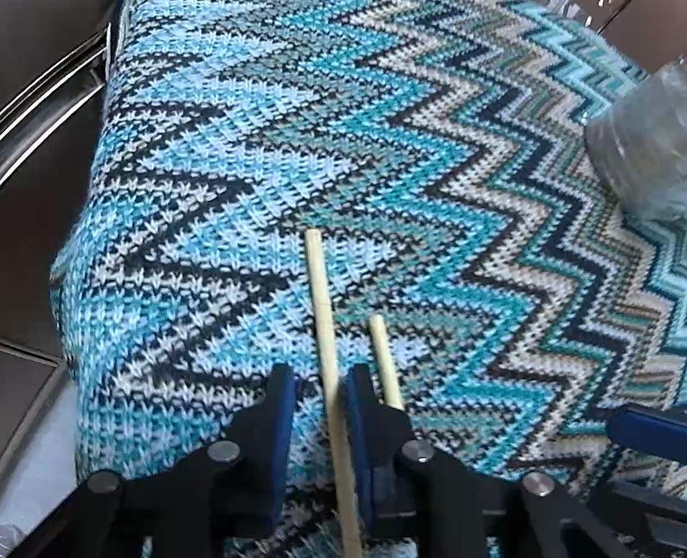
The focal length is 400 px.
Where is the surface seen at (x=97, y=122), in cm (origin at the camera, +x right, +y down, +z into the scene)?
(-17.7, -11.4, 23.1)

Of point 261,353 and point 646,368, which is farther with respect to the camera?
point 646,368

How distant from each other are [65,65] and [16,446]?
50.7 centimetres

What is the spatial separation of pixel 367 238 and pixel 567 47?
0.290 meters

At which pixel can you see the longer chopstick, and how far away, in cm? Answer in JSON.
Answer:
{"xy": [328, 327], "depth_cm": 13.3}

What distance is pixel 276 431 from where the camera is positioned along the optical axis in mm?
88

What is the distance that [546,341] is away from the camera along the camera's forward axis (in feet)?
0.535

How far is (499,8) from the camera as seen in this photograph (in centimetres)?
24.6

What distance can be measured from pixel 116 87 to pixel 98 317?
10.7 cm

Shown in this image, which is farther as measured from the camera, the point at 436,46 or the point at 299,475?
the point at 436,46

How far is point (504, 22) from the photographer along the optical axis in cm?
24.1

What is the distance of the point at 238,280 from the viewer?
5.16 inches

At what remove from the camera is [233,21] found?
165 mm

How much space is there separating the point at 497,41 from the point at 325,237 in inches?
8.17

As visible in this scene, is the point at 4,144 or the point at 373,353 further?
the point at 4,144

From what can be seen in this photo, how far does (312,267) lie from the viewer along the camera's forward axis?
13.9 centimetres

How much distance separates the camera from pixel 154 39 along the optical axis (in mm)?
151

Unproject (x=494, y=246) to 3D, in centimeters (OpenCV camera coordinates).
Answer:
(6.8, -1.4, 16.9)

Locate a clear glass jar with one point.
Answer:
(664, 146)

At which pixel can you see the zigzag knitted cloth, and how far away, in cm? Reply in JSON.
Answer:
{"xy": [392, 107], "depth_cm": 17.7}

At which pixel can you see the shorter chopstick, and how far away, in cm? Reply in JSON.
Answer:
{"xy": [384, 360], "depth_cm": 13.6}
